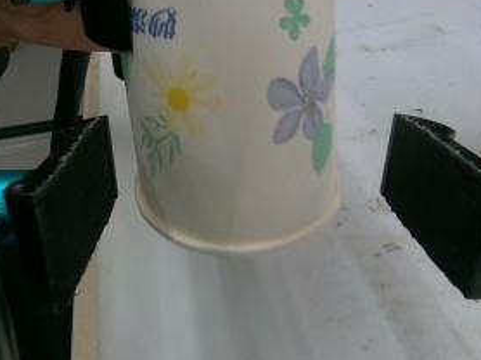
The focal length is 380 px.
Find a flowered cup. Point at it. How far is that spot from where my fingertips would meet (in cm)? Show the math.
Where the fingertips would meet: at (249, 180), depth: about 11.2 cm
Flowered cup: at (229, 66), depth: about 8.6 cm
Forward = object depth - fingertip depth = 8.6 - 11.2 = -2.6 cm
Right of the fingertips: about -0.7 cm
Down from the fingertips: about -2.7 cm
Straight-line distance = sqrt(forward^2 + right^2 + down^2) = sqrt((-2.6)^2 + (-0.7)^2 + (-2.7)^2) = 3.8 cm
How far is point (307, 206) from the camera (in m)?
0.104
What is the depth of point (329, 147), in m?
0.105
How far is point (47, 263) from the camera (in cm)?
7.3
